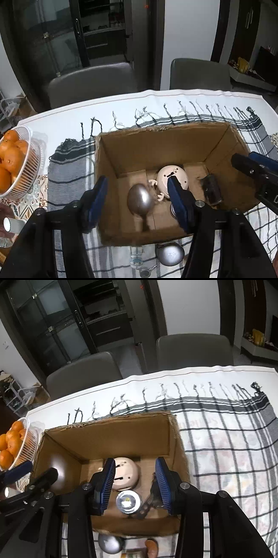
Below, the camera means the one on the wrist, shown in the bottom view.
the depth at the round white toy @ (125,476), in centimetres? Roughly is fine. about 23 centimetres
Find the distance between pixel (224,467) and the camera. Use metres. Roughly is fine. about 0.23 metres
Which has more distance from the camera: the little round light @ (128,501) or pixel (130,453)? pixel (130,453)
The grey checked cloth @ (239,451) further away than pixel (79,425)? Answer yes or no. yes
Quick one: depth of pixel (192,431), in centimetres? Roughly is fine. about 31 centimetres
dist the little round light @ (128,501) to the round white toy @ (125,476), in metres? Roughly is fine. about 0.05 metres
